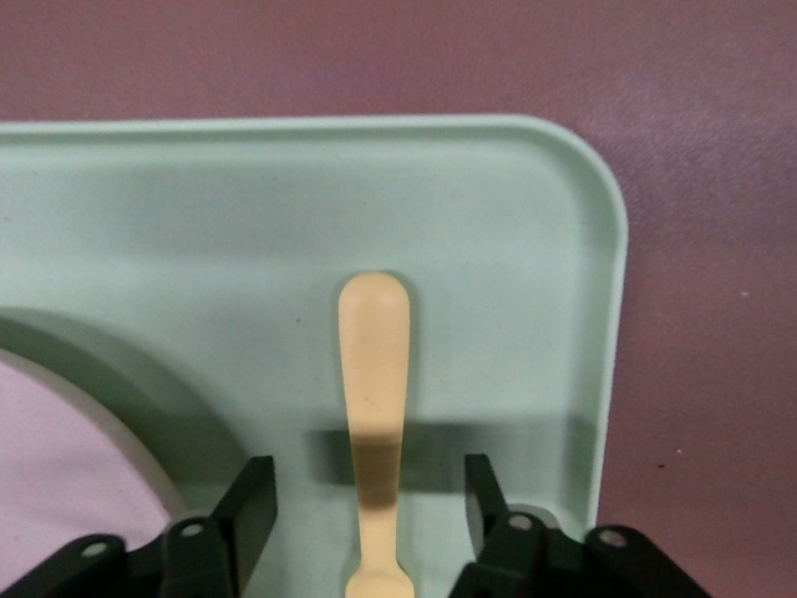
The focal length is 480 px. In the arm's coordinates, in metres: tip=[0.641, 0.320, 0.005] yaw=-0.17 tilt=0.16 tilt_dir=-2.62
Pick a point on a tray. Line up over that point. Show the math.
Tray: pixel (181, 254)
Going straight down, the gripper lands at: (369, 476)
Offset right in the picture ~ -0.060 m
Offset up in the picture ~ 0.076 m
Picture right, in the arm's axes = (cos(yaw), sin(yaw)) = (cos(-0.17), sin(-0.17)) = (0.986, -0.169)
Picture up, in the arm's axes = (-sin(yaw), cos(yaw)) = (0.169, 0.986)
Move = offset right * picture right + offset up * picture up = -0.060 * (0.986, -0.169) + 0.076 * (0.169, 0.986) = (-0.046, 0.085) m
Goal = tip + move = (0.641, 0.320) + (-0.046, 0.085) = (0.595, 0.405) m
Distance to move = sqrt((-0.046)**2 + 0.085**2) = 0.097 m
Lined up before moving (within 0.02 m)? 0.097 >= 0.02, so no
